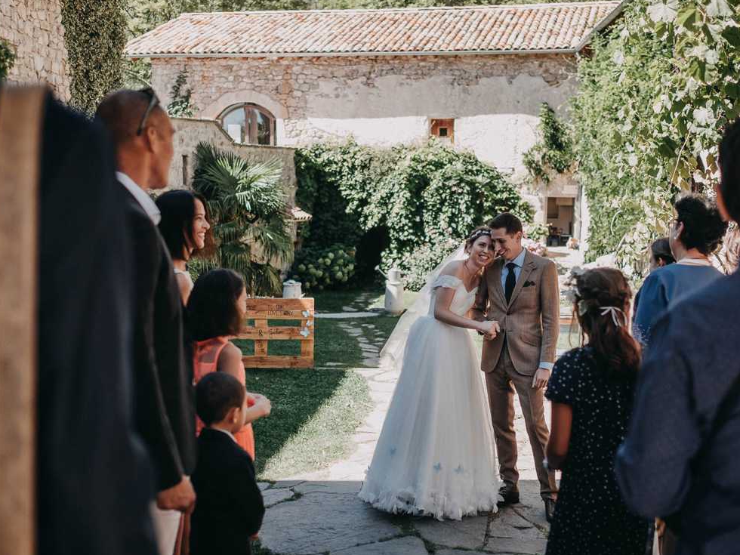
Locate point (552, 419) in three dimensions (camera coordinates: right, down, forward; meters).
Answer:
(0.66, 0.52, 2.93)

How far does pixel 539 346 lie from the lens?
17.5 ft

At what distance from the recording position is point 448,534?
15.8 feet

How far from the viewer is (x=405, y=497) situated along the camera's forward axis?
201 inches

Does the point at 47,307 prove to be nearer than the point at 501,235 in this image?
Yes

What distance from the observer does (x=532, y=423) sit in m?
5.28

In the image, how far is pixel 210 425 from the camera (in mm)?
3105

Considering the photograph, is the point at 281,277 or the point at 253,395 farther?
the point at 281,277

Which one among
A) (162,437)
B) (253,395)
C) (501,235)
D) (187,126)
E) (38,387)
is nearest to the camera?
(38,387)

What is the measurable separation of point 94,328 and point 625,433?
2.29 metres

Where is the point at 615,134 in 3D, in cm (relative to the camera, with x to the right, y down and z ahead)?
(183, -106, 602)

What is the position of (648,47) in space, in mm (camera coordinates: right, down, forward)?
(3450, -2854, 10069)

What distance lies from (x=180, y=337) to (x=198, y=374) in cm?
112

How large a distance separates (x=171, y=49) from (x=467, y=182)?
8515 millimetres

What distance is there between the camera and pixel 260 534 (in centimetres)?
475

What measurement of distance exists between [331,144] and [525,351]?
15065 millimetres

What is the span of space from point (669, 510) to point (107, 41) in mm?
12538

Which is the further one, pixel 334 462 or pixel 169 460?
pixel 334 462

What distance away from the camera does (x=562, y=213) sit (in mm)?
29134

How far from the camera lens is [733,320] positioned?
5.54 feet

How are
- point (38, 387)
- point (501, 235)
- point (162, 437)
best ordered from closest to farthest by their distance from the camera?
point (38, 387) → point (162, 437) → point (501, 235)

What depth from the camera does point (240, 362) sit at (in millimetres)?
3681

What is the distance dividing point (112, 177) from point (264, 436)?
5905mm
